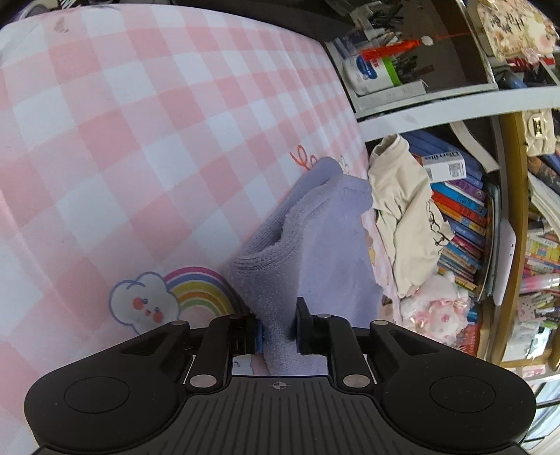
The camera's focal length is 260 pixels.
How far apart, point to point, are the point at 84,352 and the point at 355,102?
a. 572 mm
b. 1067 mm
a. 572 mm
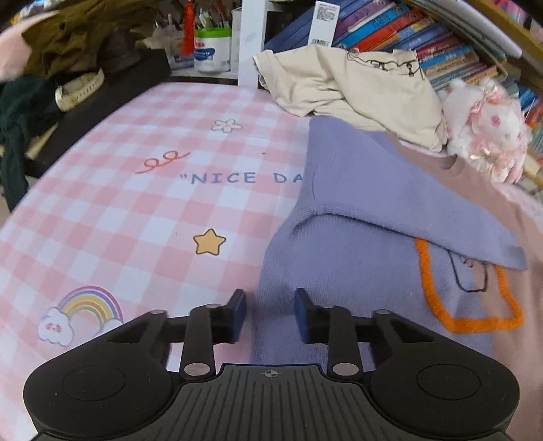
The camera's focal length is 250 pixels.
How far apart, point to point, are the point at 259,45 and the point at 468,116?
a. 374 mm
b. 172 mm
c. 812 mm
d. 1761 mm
a. 374 mm
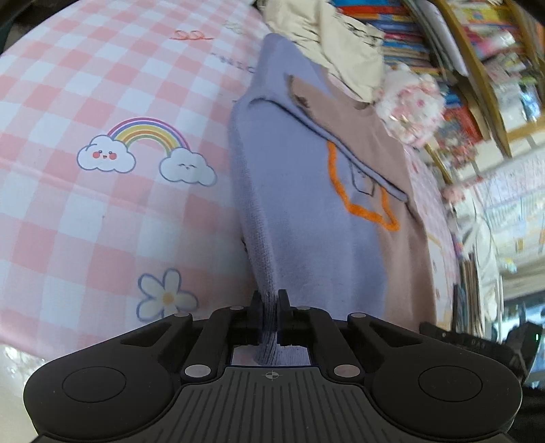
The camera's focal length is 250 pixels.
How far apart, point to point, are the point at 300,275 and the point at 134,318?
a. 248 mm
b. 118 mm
b. 118 mm
